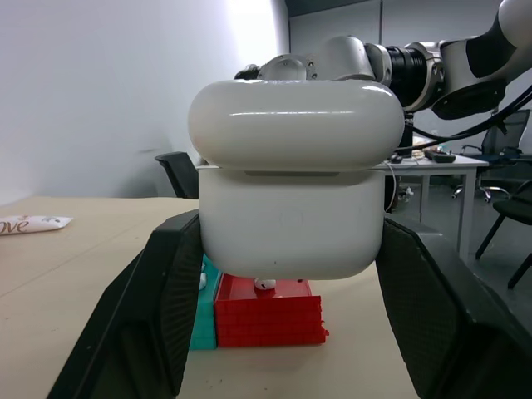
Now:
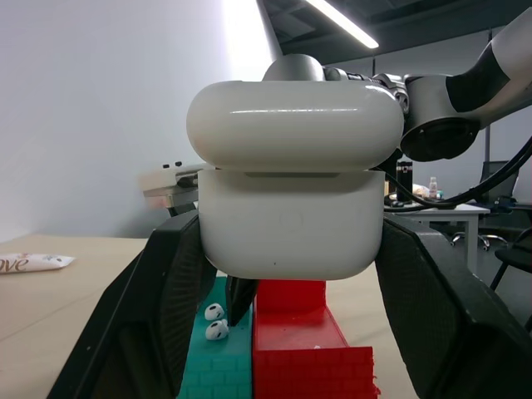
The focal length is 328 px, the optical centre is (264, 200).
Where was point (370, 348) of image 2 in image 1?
[318, 297]
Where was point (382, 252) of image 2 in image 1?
on the gripper
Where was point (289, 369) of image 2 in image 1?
[246, 315]
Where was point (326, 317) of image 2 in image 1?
hidden
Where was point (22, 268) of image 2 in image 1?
[23, 229]
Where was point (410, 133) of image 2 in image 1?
hidden
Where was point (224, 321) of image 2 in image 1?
[202, 274]
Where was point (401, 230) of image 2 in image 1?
on the gripper
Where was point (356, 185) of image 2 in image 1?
on the gripper
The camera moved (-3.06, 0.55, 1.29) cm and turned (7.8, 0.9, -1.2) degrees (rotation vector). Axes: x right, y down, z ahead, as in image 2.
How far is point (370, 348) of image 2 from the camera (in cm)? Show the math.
In image 1: (318, 297)
Lens distortion: small
Corrected for the turn = (318, 297) rotated by (-7.8, -0.9, 1.2) degrees = (313, 349)
Shift in x = 313 - 370 = -57 px
Pixels from centre = 313 - 264 = 49 px
Depth = (focal length · move right - pixels from centre · move ahead) / shift = (328 · (-3.06) - 49 · 1.29) / (-57) = (-1003.68 - 63.21) / (-57) = -1066.89 / (-57) = 18.7 cm
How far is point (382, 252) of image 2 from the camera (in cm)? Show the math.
In image 1: it moves with the camera, so can't triangulate
Depth by eye ≈ 9.0 cm
